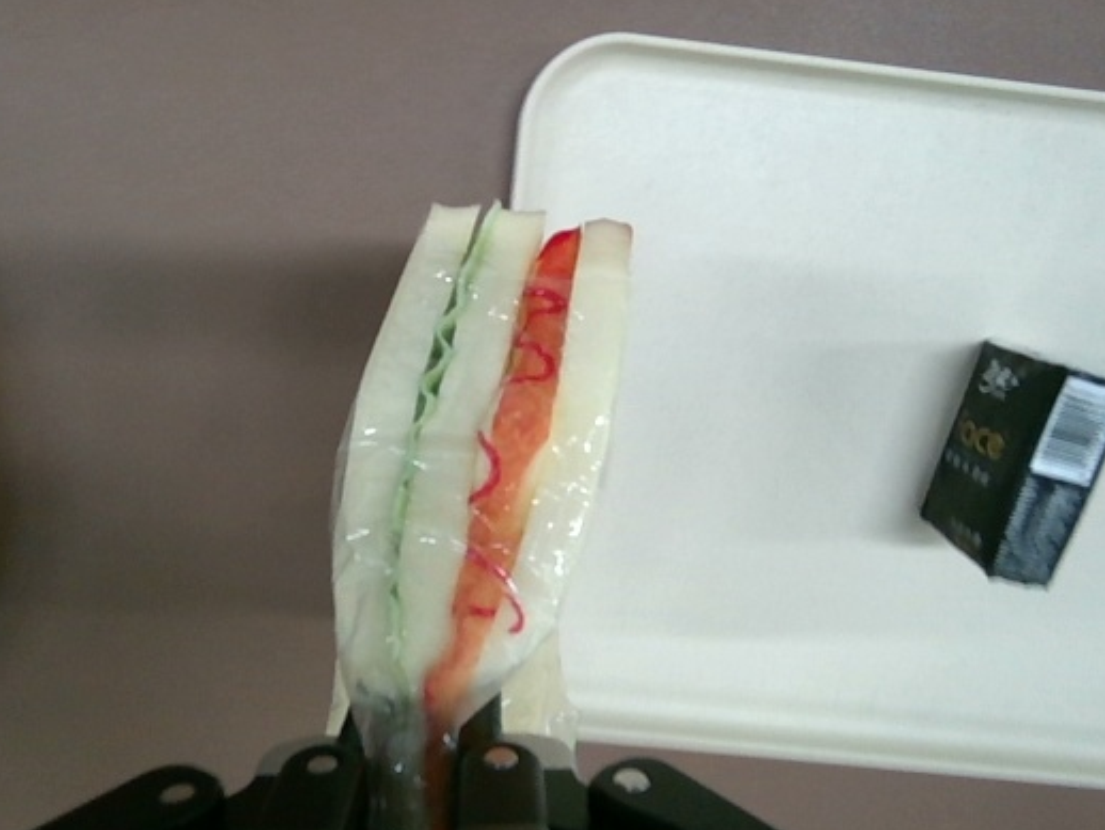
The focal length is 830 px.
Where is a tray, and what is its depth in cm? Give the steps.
Location: (845, 222)
Endpoints: (840, 761), (903, 70)
Span in pixels = sqrt((903 - 840)^2 + (761 - 70)^2) = 694 px
Real span ≈ 27.5 cm
Distance = focal length * real span / span in pixels = 830 * 27.5 / 694 = 32.9 cm
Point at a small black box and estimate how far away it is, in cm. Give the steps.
Location: (1035, 425)
Endpoints: (981, 566), (1057, 365)
Span in pixels = sqrt((1057 - 981)^2 + (566 - 365)^2) = 215 px
Real span ≈ 7.1 cm
Distance = focal length * real span / span in pixels = 830 * 7.1 / 215 = 27.4 cm
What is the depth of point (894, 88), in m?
0.29
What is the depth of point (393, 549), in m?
0.13
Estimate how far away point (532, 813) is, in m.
0.10
